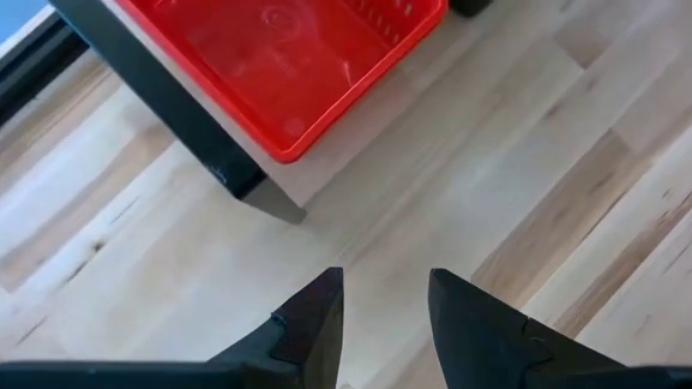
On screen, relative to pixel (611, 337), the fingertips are higher.
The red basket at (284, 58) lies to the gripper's left.
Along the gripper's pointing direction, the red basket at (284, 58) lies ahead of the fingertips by 0.165 metres.
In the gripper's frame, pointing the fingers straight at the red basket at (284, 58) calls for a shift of 0.057 metres to the left and 0.068 metres up.
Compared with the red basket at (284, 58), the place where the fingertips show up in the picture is lower.
